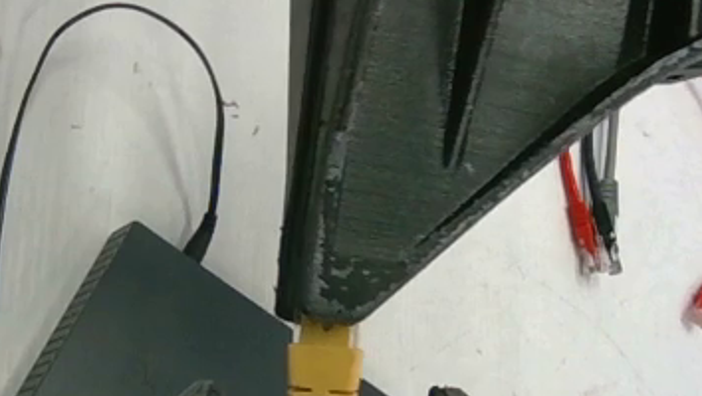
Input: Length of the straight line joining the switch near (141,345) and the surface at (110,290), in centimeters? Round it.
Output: About 2 cm.
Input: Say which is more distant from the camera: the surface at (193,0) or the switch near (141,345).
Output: The surface at (193,0).
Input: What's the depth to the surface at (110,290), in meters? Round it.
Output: About 0.30 m.
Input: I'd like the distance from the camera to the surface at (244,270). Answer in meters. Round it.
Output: About 0.37 m.
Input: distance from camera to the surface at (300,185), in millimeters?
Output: About 160 mm.
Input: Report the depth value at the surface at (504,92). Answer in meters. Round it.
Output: About 0.16 m.
